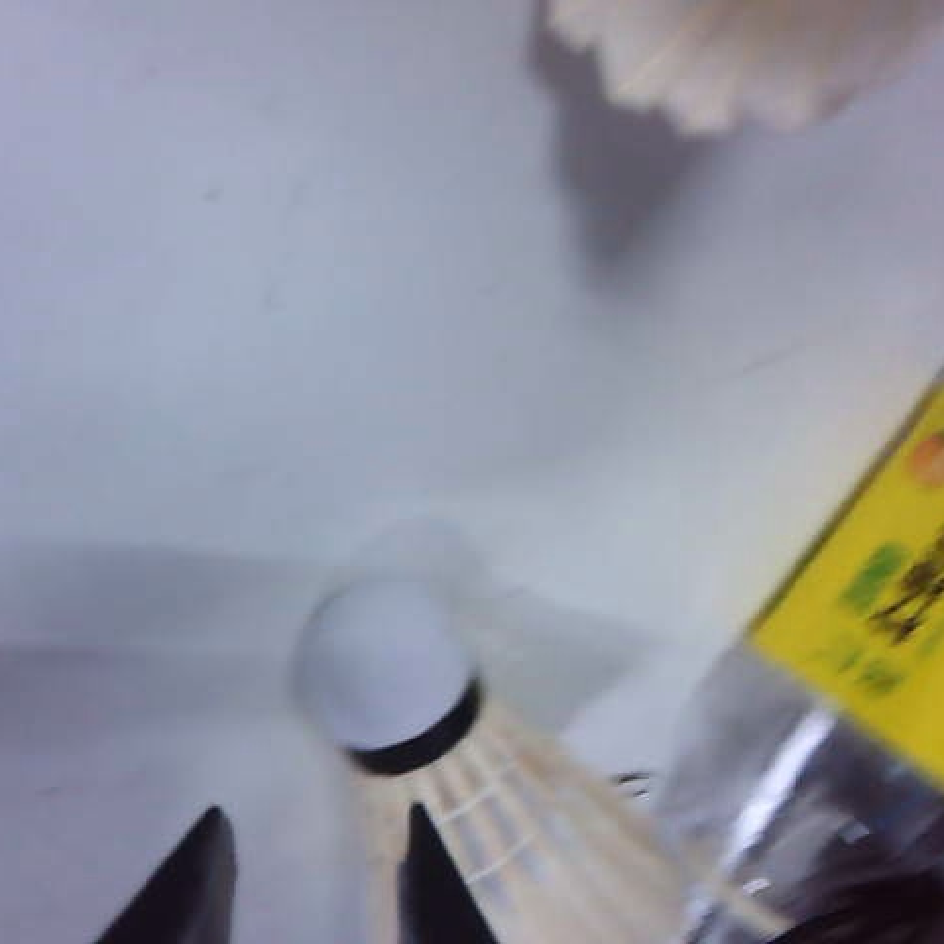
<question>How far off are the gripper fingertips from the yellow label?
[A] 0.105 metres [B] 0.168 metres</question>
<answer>B</answer>
